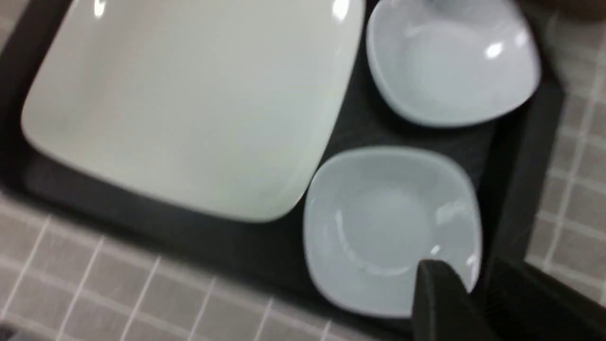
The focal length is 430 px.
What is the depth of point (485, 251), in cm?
32.6
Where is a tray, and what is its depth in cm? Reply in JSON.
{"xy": [499, 148], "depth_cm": 35.1}
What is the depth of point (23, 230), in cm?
35.2
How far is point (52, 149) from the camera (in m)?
0.341
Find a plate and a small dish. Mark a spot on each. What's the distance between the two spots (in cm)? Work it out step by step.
Plate: pixel (186, 95), depth ~ 36.3 cm
Small dish: pixel (392, 216), depth ~ 34.8 cm
Difference across the image ~ 19.9 cm
Depth difference = 36.3 - 34.8 = 1.5 cm
Total distance = sqrt(difference across the image**2 + depth difference**2) = sqrt(19.9**2 + 1.5**2) = 20.0 cm
